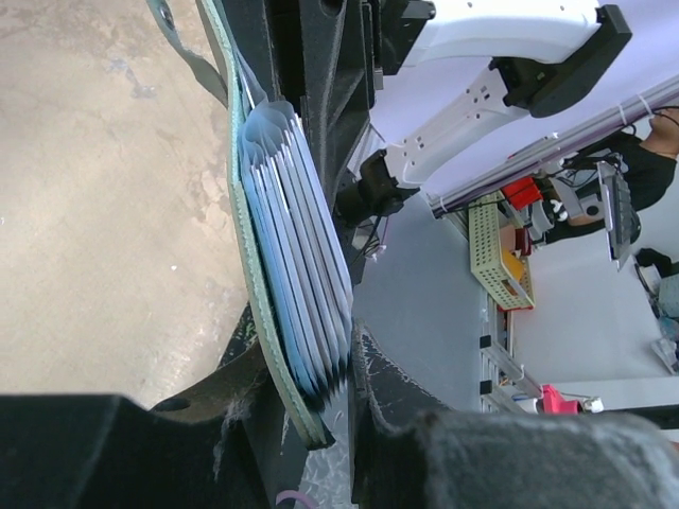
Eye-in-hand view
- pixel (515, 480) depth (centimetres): 3.0
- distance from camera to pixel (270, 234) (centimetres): 10.1
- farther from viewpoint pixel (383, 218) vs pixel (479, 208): pixel (479, 208)
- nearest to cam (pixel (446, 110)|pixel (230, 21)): pixel (230, 21)
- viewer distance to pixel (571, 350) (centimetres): 267.9
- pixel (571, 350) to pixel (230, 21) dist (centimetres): 303.5
